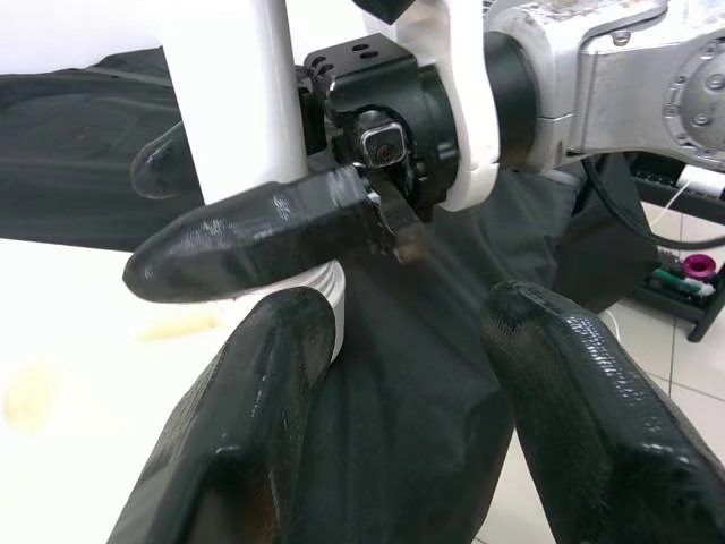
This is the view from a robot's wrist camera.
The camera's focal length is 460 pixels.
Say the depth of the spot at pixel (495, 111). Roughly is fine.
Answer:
It's roughly 13 cm from the lens.
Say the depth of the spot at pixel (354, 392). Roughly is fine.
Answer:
It's roughly 21 cm from the lens.
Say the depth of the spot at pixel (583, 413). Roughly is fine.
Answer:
It's roughly 6 cm from the lens.
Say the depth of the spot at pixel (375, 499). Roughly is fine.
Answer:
It's roughly 17 cm from the lens.
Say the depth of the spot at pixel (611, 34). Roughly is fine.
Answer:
It's roughly 14 cm from the lens.
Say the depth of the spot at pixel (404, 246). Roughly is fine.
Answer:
It's roughly 12 cm from the lens.
